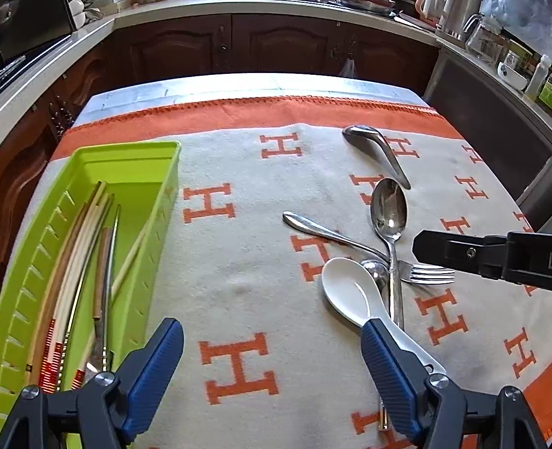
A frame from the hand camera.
Measure the straight-line distance from the large metal spoon at pixel <389, 210> to the fork at pixel <426, 272>.
A. 2.6 inches B. 1.3 inches C. 11.2 inches D. 5.4 inches
Answer: A. 2.6 inches
Camera distance of the large metal spoon at pixel <389, 210>?
A. 1.8 inches B. 3.2 inches C. 9.8 inches D. 5.6 inches
Answer: C. 9.8 inches
Is the short steel soup spoon at pixel <364, 132> nearer to the point the photo was taken from than the white ceramic spoon at pixel <348, 292>?
A. Yes B. No
Answer: B. No
In the actual world, the short steel soup spoon at pixel <364, 132> is how far from pixel <411, 333>?
A. 4.7 inches B. 9.4 inches
Answer: B. 9.4 inches
How far do you reckon the white ceramic spoon at pixel <348, 292> is from pixel <182, 281>?
A. 7.5 inches B. 5.0 inches
Answer: B. 5.0 inches
